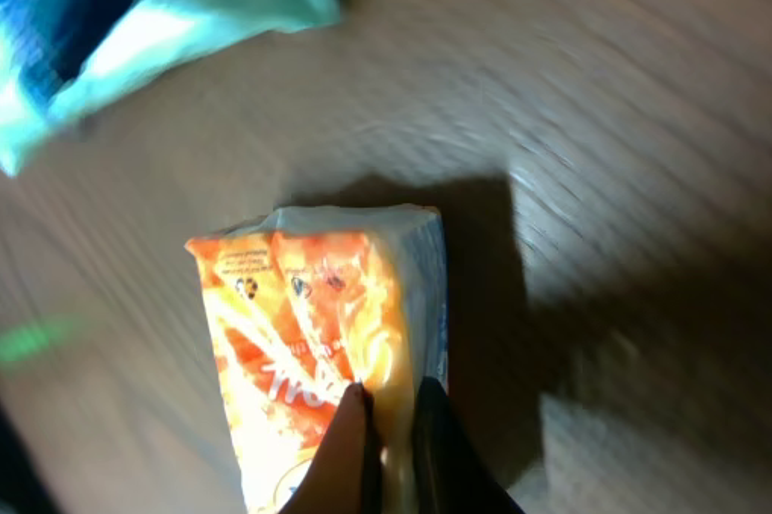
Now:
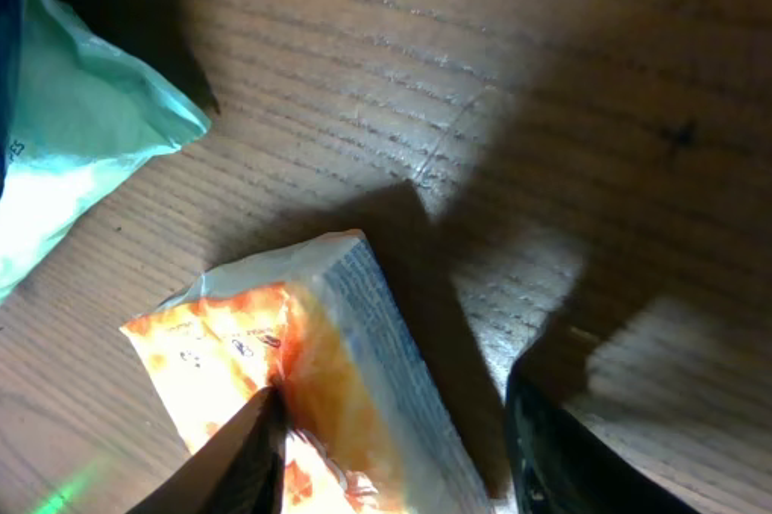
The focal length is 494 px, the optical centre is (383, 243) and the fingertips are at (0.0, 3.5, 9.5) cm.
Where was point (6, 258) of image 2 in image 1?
[92, 81]
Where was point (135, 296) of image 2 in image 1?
[192, 168]
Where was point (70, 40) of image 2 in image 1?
out of view
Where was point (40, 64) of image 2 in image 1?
out of view
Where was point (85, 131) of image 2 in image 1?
out of view
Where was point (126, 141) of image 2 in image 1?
[255, 3]
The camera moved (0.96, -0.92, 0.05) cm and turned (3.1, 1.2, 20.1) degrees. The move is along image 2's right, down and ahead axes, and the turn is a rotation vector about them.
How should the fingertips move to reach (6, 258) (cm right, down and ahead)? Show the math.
In image 1: (92, 81)
Lens distortion: small
Corrected for the turn = (92, 81) rotated by (-3.1, -1.2, -20.1) degrees = (48, 219)
Parallax in x = 48 - 6 = 42 px
Pixels from centre = 48 - 383 = -335 px
Depth = (focal length * move right - pixels from centre * move ahead) / parallax = (494 * 0.96 - (-335) * 0.05) / 42 = (474.24 - (-16.75)) / 42 = 490.99 / 42 = 11.7 cm
Right of the camera: about -9.1 cm
Down from the camera: about 0.4 cm
From the fingertips = (right, down, depth) - fingertips = (-9.1, 0.4, 11.7) - (0.0, 3.5, 9.5) = (-9.1, -3.1, 2.2) cm
Would the fingertips close on that exact spot? no
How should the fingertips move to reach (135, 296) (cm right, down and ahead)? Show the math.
In image 1: (192, 168)
Lens distortion: small
Corrected for the turn = (192, 168) rotated by (-3.1, -1.2, -20.1) degrees = (171, 266)
Parallax in x = 171 - 135 = 36 px
Pixels from centre = 171 - 383 = -212 px
Depth = (focal length * move right - pixels from centre * move ahead) / parallax = (494 * 0.96 - (-212) * 0.05) / 36 = (474.24 - (-10.6)) / 36 = 484.84 / 36 = 13.5 cm
Right of the camera = (x - centre x) * depth / focal length = (135 - 383) * 13.5 / 494 = -6.8 cm
Down from the camera = (y - centre y) * depth / focal length = (296 - 243) * 13.5 / 494 = 1.4 cm
From the fingertips = (right, down, depth) - fingertips = (-6.8, 1.4, 13.5) - (0.0, 3.5, 9.5) = (-6.8, -2.1, 4.0) cm
Would the fingertips close on that exact spot? no
